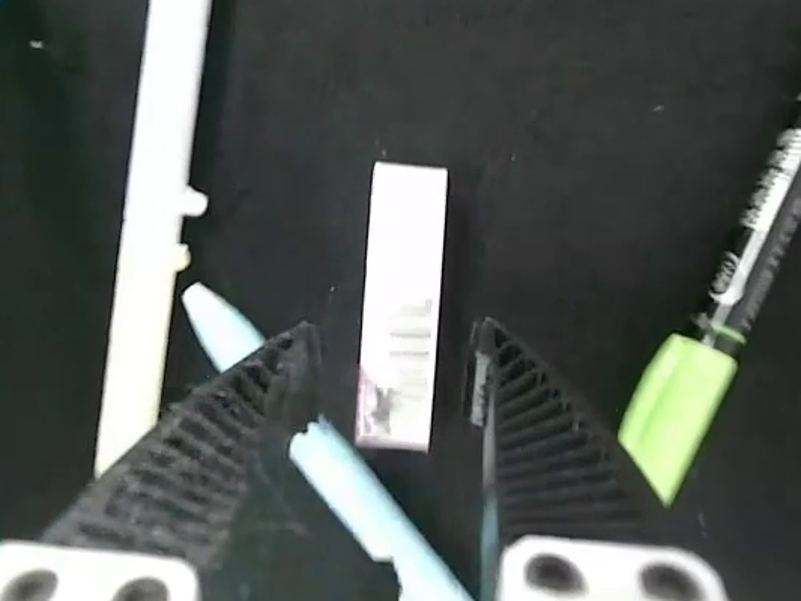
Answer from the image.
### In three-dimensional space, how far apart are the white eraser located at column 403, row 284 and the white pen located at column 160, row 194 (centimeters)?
Around 6.0 centimeters.

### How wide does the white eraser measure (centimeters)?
Probably around 1.8 centimeters.

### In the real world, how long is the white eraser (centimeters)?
It comes to about 6.5 centimeters.

